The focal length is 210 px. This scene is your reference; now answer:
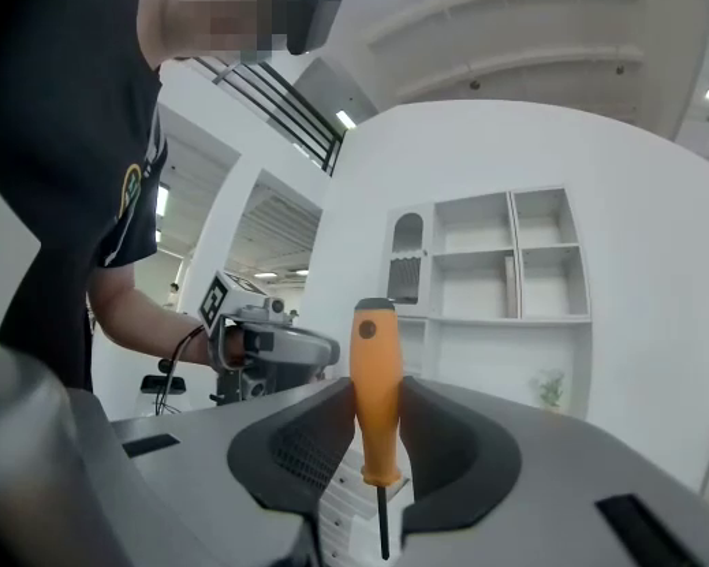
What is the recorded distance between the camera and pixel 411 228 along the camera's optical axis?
1.090 metres

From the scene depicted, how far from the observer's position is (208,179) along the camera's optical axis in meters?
2.054

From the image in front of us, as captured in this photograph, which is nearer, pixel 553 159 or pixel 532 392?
pixel 532 392

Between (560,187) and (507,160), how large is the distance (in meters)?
0.556

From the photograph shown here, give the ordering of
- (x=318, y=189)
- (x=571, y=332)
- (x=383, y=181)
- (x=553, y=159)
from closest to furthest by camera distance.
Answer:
(x=571, y=332), (x=553, y=159), (x=383, y=181), (x=318, y=189)

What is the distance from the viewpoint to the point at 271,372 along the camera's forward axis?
0.802ft

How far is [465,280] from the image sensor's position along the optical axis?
107.0 cm

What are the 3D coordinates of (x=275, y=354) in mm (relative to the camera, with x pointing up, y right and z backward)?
(-70, -79, -198)

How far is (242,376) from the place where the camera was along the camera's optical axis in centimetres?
21.8

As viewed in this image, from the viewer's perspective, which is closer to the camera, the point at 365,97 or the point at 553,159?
the point at 553,159

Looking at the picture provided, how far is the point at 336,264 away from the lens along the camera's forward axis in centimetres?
174.7

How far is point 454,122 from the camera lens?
4.551 ft

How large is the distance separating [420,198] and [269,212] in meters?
2.006

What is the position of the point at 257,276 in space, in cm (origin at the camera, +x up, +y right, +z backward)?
(16.9, -256.6, -533.0)

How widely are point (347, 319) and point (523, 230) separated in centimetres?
128.8

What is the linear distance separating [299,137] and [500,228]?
7.717 ft

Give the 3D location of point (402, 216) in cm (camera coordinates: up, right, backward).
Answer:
(39.3, 27.4, -114.9)

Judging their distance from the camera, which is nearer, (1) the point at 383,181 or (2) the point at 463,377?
(2) the point at 463,377

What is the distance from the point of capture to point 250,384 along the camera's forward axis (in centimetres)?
21.7

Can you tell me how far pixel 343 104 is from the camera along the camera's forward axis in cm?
389.3

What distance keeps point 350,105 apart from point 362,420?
5.661 metres

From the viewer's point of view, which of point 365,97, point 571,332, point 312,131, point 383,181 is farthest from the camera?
point 365,97

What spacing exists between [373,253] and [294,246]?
2456mm
